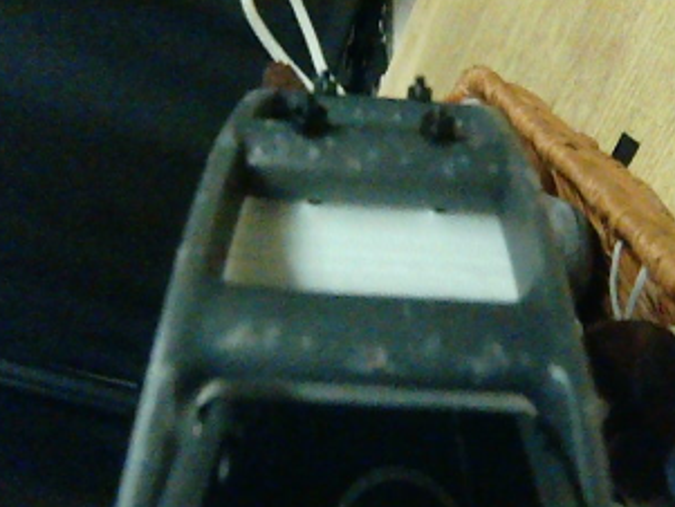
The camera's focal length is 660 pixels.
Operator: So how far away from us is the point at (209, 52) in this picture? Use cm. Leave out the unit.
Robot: 59.2
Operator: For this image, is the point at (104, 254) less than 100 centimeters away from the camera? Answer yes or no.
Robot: Yes.
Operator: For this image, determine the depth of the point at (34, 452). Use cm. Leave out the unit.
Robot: 65.8
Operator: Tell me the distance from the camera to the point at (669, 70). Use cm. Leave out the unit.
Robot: 24.7
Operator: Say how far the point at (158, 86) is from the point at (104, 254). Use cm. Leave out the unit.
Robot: 17.7
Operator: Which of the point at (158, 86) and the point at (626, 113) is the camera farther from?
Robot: point at (158, 86)
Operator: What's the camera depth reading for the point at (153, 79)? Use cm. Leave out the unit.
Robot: 58.7
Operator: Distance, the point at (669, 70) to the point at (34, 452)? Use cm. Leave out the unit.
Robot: 64.7
